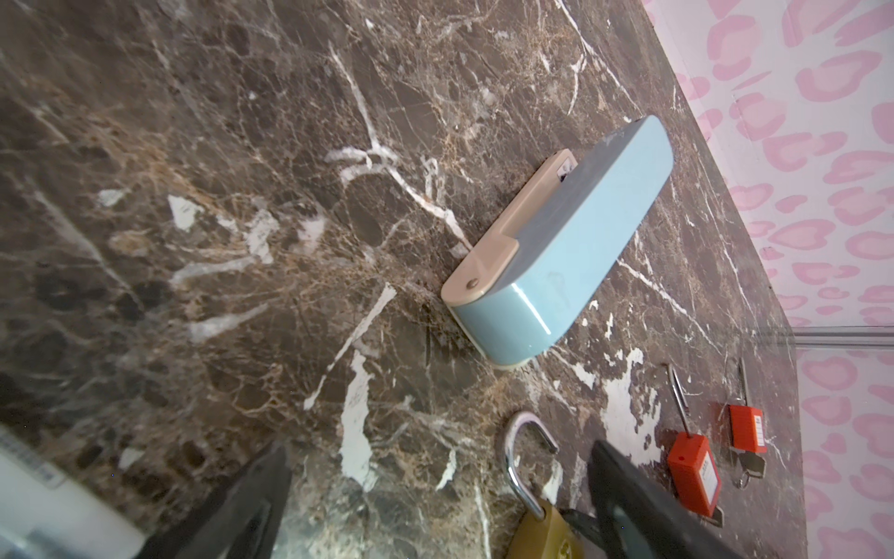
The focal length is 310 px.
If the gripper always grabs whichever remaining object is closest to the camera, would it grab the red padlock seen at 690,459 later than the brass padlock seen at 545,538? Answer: Yes.
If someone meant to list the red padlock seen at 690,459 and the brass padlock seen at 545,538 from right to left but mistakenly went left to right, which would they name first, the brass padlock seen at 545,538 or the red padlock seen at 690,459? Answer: The brass padlock.
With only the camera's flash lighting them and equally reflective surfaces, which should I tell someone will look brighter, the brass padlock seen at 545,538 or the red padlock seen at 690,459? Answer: The brass padlock.
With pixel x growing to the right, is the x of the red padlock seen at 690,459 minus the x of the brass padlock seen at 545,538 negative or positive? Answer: Positive.
